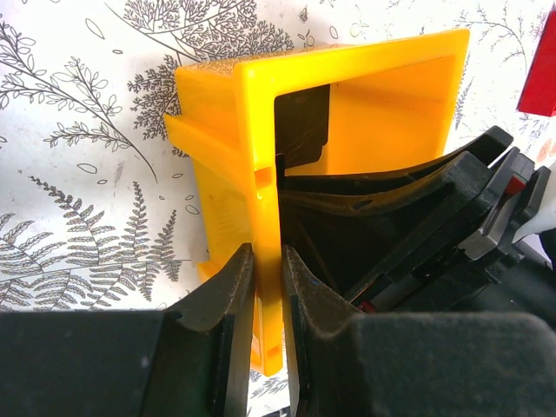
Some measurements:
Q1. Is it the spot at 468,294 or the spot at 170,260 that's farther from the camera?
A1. the spot at 170,260

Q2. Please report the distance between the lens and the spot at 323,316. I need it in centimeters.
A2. roughly 7.3 centimeters

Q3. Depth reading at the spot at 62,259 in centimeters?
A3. roughly 16.8 centimeters

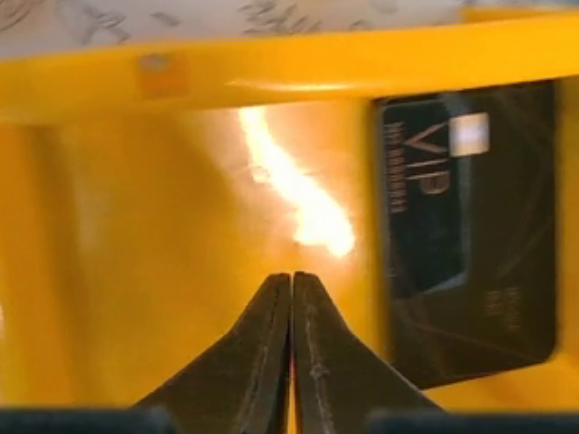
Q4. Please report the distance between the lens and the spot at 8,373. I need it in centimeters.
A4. roughly 15.0 centimeters

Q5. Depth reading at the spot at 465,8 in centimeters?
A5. roughly 19.3 centimeters

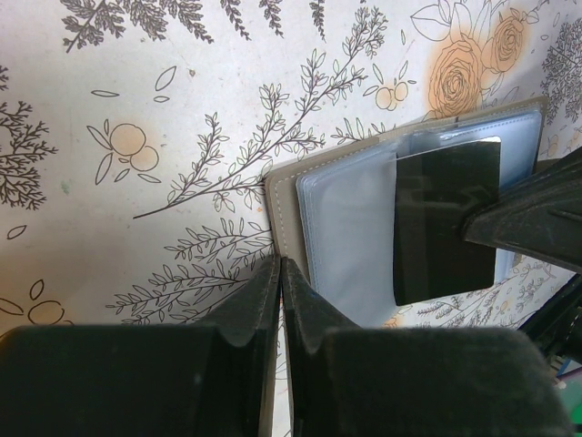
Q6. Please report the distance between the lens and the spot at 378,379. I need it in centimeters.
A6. roughly 3.1 centimeters

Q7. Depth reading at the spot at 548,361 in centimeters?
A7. roughly 37.2 centimeters

